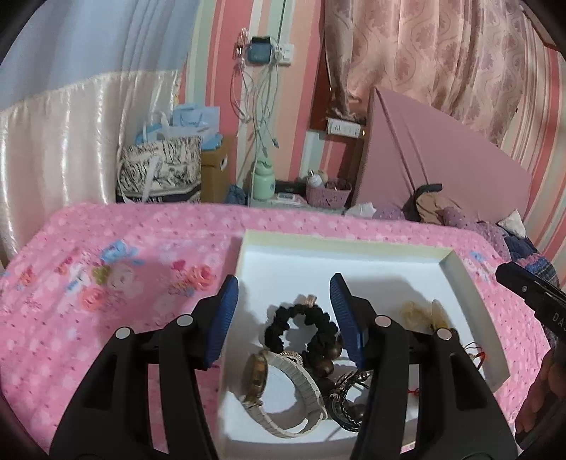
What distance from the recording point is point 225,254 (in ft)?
0.86

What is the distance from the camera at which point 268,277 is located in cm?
24.3

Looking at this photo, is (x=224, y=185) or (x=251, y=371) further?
(x=224, y=185)

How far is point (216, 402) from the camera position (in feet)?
0.42

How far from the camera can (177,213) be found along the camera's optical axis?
0.31 meters

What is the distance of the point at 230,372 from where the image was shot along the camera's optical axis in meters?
0.15

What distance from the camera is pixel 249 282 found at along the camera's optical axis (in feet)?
0.76

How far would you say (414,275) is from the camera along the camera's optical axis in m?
0.27

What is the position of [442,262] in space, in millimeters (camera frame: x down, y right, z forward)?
(61, 267, 289)

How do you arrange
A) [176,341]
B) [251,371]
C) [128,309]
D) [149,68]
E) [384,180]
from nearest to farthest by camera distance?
1. [176,341]
2. [251,371]
3. [128,309]
4. [149,68]
5. [384,180]

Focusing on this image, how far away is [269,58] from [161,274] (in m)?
0.82

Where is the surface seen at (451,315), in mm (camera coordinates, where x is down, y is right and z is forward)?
(123, 233, 214)

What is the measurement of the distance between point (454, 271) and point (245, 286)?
1.033 ft

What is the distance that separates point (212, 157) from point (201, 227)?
43.3cm

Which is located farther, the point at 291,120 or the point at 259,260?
the point at 291,120

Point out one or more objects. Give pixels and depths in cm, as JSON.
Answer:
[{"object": "shallow white tray", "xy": [460, 279], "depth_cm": 24.7}]

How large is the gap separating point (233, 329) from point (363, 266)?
0.18 metres

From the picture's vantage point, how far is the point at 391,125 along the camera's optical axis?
752 millimetres
